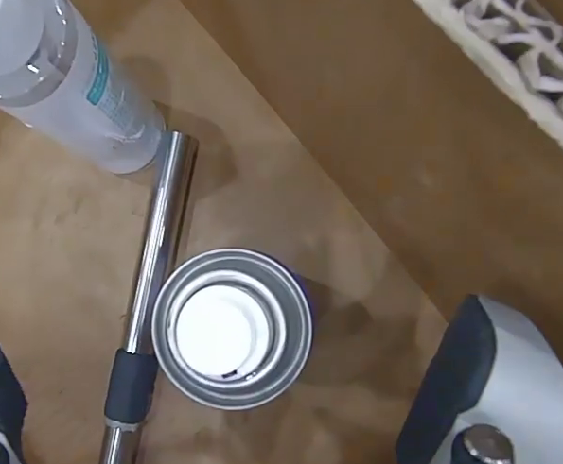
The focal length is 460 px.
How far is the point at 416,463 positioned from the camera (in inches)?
3.39

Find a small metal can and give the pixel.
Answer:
(230, 340)

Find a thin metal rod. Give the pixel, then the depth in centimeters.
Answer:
(140, 294), 20.2 centimeters

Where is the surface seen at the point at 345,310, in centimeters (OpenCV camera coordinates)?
(2.8, 3.9, 20.8)

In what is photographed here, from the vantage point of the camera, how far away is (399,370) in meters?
0.204

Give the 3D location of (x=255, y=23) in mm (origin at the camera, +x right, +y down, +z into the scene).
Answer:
(-9, -66, 154)

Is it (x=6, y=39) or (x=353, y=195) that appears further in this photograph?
(x=353, y=195)

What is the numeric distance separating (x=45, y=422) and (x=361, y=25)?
226 millimetres

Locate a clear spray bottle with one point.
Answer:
(28, 57)

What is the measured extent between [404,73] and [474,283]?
0.077m

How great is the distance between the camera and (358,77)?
4.49 inches

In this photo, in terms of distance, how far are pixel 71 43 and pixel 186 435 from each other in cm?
17.2

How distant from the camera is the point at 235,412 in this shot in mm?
207

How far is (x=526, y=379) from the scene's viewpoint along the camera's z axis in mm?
81

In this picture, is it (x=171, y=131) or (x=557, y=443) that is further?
(x=171, y=131)

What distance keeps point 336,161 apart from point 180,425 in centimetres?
14.2

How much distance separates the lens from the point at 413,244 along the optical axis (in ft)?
0.564

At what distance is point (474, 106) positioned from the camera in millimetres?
80

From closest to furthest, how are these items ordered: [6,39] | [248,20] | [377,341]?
1. [6,39]
2. [248,20]
3. [377,341]

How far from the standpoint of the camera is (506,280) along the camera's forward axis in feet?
0.390
